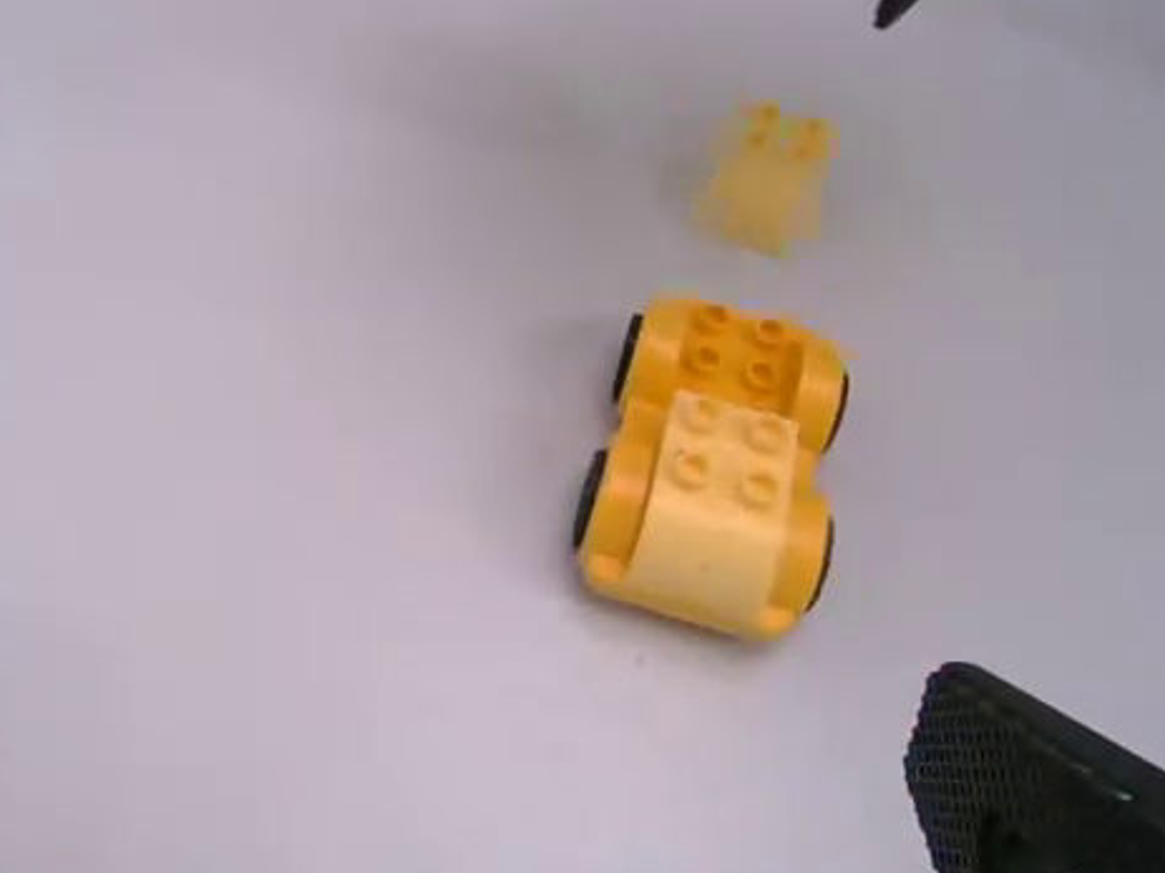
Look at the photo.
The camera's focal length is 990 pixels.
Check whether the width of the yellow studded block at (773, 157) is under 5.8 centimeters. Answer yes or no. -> yes
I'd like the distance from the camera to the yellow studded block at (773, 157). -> 33 centimeters
